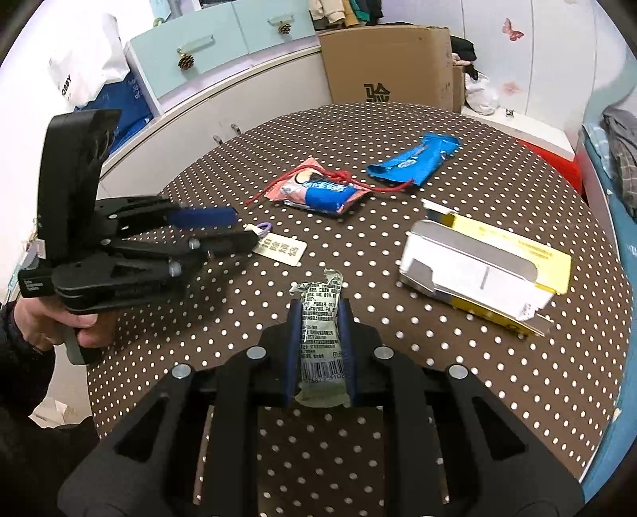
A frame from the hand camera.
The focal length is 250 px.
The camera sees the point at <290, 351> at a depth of 8.0 centimeters.
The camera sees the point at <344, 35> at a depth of 63.6 centimeters.
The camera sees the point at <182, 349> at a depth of 14.6 centimeters.
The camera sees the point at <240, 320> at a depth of 15.4 centimeters.
